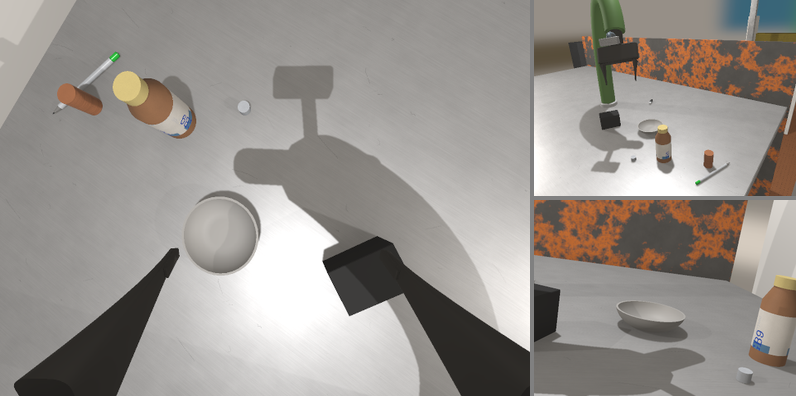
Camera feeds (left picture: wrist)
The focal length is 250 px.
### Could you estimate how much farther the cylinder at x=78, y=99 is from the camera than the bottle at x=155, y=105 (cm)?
roughly 6.7 cm

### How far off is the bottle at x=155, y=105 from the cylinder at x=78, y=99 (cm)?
roughly 15.2 cm

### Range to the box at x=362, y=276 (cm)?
roughly 27.3 cm

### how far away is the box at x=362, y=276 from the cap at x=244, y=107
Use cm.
roughly 25.6 cm

